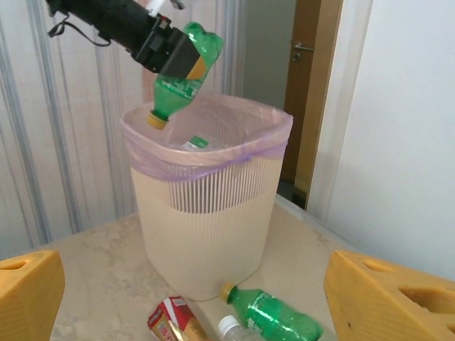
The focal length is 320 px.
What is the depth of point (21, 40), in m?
0.60
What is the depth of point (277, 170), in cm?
52.4
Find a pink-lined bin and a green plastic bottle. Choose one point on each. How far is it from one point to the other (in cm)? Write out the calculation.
Pink-lined bin: pixel (210, 201), depth ≈ 46.1 cm
Green plastic bottle: pixel (174, 96), depth ≈ 45.1 cm
Offset across the image ≈ 15.7 cm
Depth offset = 46.1 − 45.1 = 1.0 cm
Distance = √(offset across the image² + depth offset²) = √(15.7² + 1.0²) = 15.7 cm
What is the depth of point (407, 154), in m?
0.63
